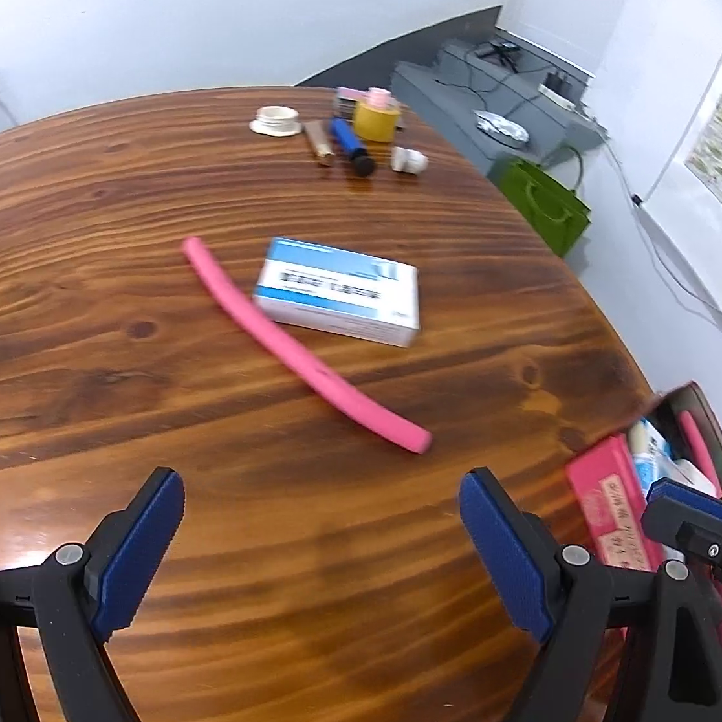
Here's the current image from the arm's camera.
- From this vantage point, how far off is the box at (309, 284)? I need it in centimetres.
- 27.2 centimetres.
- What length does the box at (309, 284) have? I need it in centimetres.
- Roughly 11.3 centimetres.
